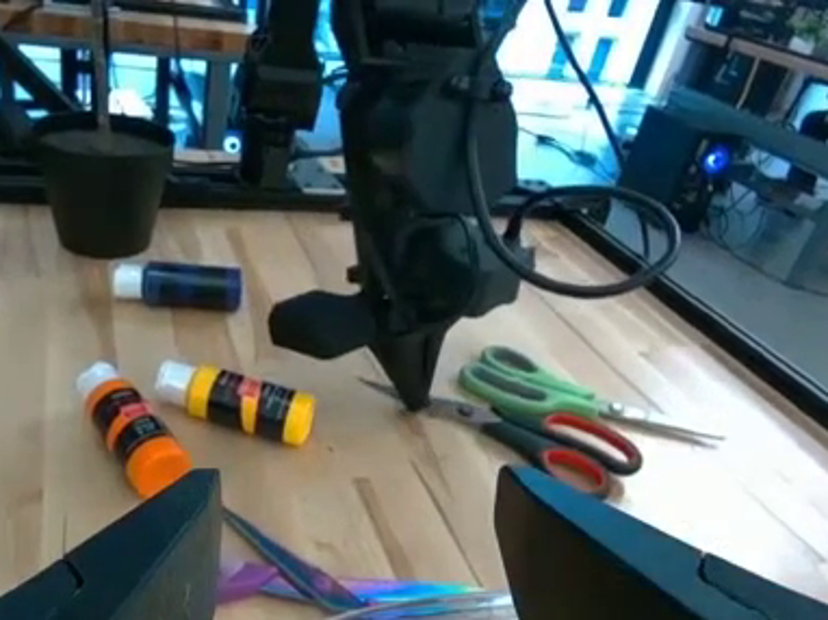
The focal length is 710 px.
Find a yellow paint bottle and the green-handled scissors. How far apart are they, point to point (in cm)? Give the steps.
Yellow paint bottle: at (222, 397), depth ≈ 43.9 cm
Green-handled scissors: at (501, 378), depth ≈ 53.3 cm
Difference across the image ≈ 19.8 cm
Depth difference = 53.3 − 43.9 = 9.4 cm
Straight-line distance = √(difference across the image² + depth difference²) = √(19.8² + 9.4²) = 21.9 cm
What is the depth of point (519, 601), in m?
0.11
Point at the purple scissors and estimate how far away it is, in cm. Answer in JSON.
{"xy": [315, 584], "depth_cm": 35.7}
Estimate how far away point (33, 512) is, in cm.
37.3
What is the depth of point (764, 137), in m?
3.16
